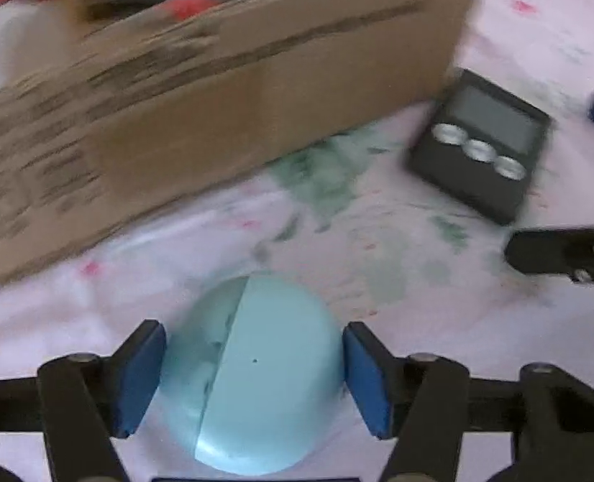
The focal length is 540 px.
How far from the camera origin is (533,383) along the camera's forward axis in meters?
0.089

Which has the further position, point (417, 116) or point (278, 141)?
point (417, 116)

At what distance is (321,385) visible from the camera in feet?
0.451

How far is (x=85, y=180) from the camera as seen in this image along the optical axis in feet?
0.477

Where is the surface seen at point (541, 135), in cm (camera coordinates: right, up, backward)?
(10.8, 4.5, -21.5)

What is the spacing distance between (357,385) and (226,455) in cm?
3.9

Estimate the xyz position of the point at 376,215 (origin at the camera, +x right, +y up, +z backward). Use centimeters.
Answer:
(2.9, 0.9, -19.5)

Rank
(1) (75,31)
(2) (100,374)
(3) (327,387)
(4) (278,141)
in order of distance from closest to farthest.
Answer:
(2) (100,374) < (3) (327,387) < (4) (278,141) < (1) (75,31)

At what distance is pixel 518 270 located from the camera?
0.181 m

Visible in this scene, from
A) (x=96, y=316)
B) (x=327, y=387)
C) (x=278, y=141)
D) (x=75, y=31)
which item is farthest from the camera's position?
(x=75, y=31)

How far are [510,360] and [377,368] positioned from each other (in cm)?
8.1

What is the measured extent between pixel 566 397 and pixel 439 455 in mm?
32

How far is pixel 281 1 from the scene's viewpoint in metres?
0.131

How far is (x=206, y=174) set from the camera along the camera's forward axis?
177mm

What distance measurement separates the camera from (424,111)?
0.732 ft

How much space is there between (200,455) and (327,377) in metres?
0.040

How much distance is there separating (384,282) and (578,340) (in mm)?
78

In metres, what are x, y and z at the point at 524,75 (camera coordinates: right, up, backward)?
(0.116, 0.081, -0.244)

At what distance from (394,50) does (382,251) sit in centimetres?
7.1

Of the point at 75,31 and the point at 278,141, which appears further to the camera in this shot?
the point at 75,31

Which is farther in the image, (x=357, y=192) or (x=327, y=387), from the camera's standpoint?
(x=357, y=192)

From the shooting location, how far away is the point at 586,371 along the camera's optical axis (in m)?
0.170

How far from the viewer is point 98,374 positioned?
101 millimetres
